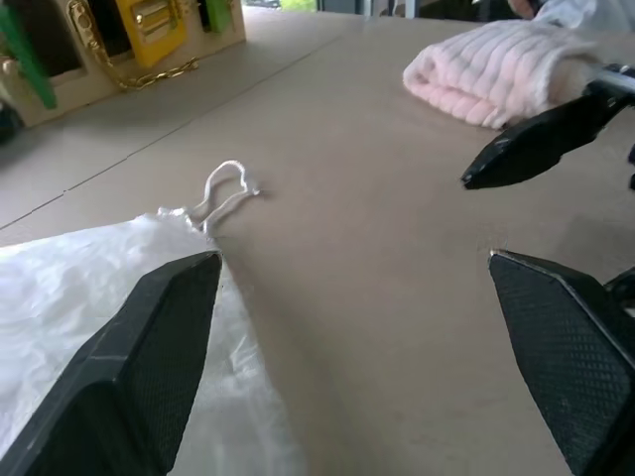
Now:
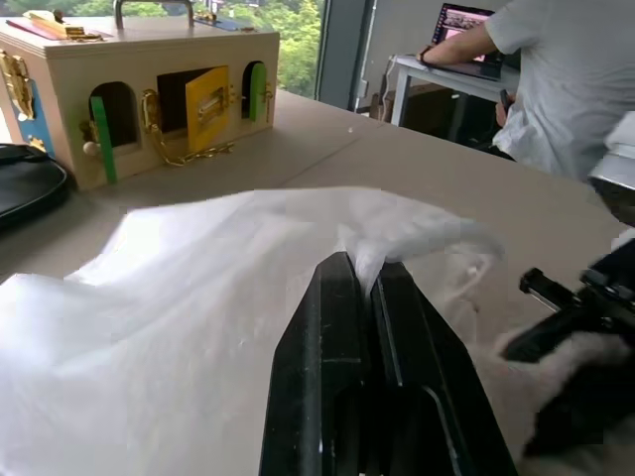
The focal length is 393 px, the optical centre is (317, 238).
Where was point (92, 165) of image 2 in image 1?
[31, 95]
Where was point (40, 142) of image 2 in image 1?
out of view
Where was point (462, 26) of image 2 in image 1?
out of view
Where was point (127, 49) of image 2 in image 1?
out of view
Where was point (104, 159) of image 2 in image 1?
[42, 86]
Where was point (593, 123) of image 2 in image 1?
out of view
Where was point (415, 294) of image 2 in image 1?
on the gripper
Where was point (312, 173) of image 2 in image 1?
[283, 72]
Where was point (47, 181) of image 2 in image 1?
out of view
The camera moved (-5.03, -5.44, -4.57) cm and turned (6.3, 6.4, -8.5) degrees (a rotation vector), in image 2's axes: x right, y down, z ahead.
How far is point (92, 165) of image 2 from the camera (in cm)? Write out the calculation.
Same point in image 1: (31, 95)
Lens distortion: small
Corrected for the turn = (31, 95) rotated by (-6.3, -6.4, 8.5) degrees = (-5, 87)
Parallax in x = -5 - 92 = -97 px
Pixels from centre = -5 - 317 = -322 px
Depth = (focal length * move right - pixels from centre * move ahead) / parallax = (393 * (-5.03) - (-322) * (-4.57)) / (-97) = (-1976.79 - 1471.54) / (-97) = -3448.33 / (-97) = 35.5 cm
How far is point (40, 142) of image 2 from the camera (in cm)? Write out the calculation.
Same point in image 1: out of view, so can't triangulate
Depth by eye: about 35.4 cm
